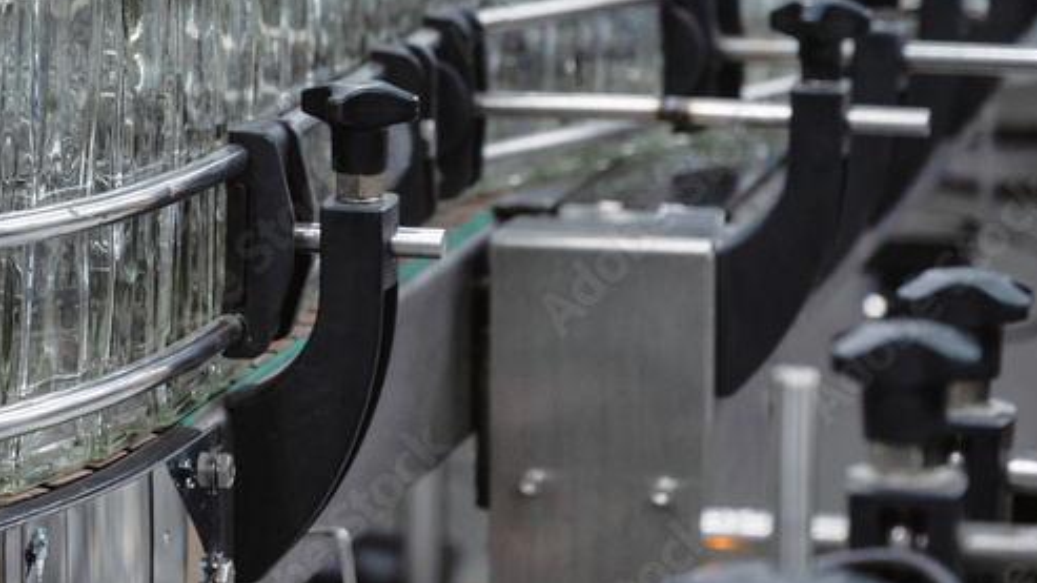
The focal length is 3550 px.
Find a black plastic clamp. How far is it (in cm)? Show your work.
Position in the image: (337, 352)
Edge pixels: (257, 579), (388, 87)
Span in pixels = √((388 - 257)² + (579 - 87)²) = 509 px
Physical span ≈ 17.6 cm
Distance = focal length · physical span / span in pixels = 3550 · 17.6 / 509 = 122.8 cm
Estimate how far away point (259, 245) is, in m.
1.23
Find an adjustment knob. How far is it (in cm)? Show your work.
Position in the image: (905, 375)
Edge pixels: (890, 320), (926, 447)
Span in pixels = √((926 - 890)² + (447 - 320)²) = 132 px
Physical span ≈ 3.7 cm
Distance = focal length · physical span / span in pixels = 3550 · 3.7 / 132 = 99.5 cm
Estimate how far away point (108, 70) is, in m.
1.19
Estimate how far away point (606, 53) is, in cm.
172.3
